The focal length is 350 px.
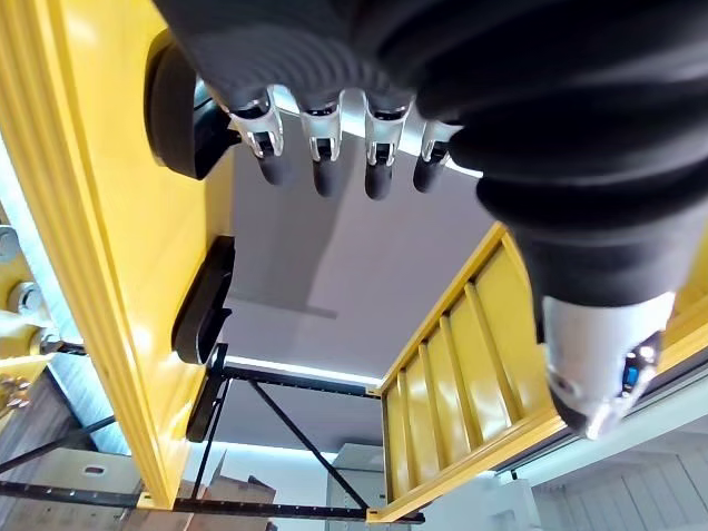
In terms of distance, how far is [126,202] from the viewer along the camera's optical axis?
31.2 centimetres

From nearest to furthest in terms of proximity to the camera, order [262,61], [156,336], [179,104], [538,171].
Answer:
[538,171] → [262,61] → [179,104] → [156,336]

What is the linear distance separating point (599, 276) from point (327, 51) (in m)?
0.079

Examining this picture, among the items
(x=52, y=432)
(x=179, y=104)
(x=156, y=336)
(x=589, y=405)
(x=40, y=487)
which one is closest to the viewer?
(x=589, y=405)

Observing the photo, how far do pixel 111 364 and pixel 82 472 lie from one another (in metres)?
1.467

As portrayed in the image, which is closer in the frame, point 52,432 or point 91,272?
point 91,272

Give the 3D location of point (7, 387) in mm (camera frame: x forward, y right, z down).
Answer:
(886, -879, 311)

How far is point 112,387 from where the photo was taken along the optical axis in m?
0.460

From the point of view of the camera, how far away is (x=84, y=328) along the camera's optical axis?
38.1 cm

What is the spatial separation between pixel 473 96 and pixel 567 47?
0.015 metres

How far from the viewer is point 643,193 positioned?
60 mm

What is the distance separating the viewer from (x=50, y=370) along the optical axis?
1.346 m

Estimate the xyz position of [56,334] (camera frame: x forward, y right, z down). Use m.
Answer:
(1.042, -0.875, 0.205)

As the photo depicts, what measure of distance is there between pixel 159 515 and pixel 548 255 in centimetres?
185.9

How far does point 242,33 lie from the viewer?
8.2 cm

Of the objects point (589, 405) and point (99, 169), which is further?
point (99, 169)

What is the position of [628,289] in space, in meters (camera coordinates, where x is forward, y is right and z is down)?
(0.077, 0.062, 0.006)

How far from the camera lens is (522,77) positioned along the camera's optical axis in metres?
0.057

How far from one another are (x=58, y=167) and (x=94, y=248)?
70 millimetres

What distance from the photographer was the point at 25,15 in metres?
0.190

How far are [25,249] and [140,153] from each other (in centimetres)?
80.4

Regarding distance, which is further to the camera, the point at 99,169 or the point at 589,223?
the point at 99,169

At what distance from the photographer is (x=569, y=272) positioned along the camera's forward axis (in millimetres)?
89
